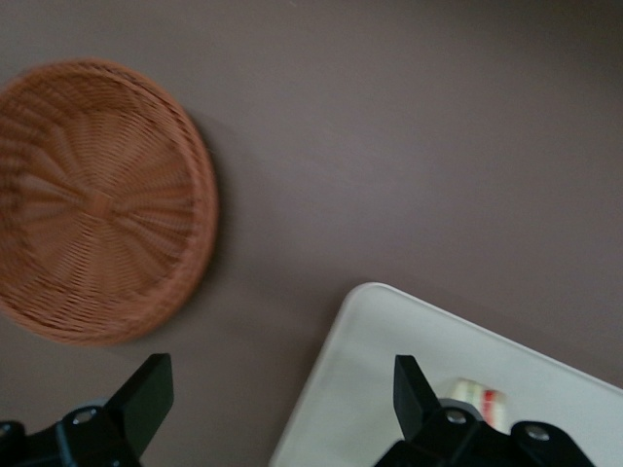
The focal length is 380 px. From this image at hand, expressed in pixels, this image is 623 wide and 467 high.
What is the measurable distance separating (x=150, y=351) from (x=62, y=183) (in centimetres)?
21.8

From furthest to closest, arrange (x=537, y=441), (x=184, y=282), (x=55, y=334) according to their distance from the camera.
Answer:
(x=55, y=334) → (x=184, y=282) → (x=537, y=441)

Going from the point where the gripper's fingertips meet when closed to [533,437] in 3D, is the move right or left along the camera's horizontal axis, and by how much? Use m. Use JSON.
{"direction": "right", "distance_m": 0.066}

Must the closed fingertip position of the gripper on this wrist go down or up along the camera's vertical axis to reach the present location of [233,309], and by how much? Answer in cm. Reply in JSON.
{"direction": "down", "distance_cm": 2.8}

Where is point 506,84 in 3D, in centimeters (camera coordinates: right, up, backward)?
(19.6, 15.7, -38.1)

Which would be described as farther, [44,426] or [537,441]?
[44,426]

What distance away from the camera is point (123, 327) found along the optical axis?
38.8cm

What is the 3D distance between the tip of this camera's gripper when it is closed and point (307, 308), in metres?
0.253

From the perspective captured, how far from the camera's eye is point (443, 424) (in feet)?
0.326

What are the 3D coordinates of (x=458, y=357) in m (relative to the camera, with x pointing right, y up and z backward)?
(0.152, -0.126, -0.398)

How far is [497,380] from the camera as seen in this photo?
39.5 centimetres

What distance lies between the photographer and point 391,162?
1.307 feet

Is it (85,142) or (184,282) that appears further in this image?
(85,142)

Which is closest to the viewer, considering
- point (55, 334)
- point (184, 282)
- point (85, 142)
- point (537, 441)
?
point (537, 441)

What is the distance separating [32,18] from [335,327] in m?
0.495

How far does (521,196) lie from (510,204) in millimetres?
14

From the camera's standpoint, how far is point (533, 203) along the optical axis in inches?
15.09

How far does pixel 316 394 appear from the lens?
417 mm

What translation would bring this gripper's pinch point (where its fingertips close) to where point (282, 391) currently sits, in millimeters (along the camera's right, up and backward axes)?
(-23, -119, -259)

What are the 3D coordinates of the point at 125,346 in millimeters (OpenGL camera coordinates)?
(-222, -127, -440)

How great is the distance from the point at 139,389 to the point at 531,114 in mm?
417

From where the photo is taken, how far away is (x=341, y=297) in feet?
1.346

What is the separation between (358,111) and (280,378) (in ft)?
1.001

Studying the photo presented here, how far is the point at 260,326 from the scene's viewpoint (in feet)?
1.383

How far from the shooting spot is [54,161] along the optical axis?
430 mm

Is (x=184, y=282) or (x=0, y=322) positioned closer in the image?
(x=184, y=282)

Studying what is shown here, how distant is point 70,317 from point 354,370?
317mm
